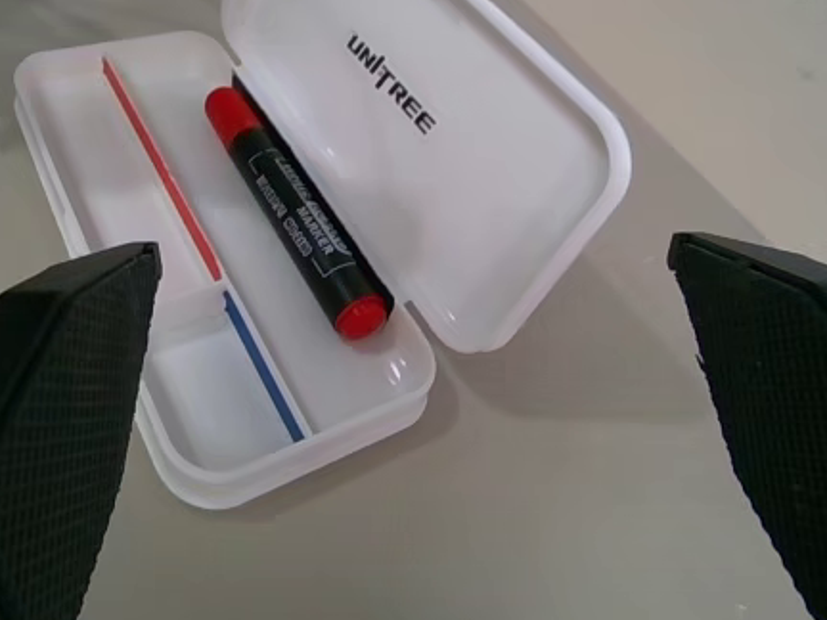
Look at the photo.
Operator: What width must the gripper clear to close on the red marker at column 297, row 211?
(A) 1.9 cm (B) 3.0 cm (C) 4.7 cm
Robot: A
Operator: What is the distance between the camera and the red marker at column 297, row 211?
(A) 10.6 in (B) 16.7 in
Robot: A
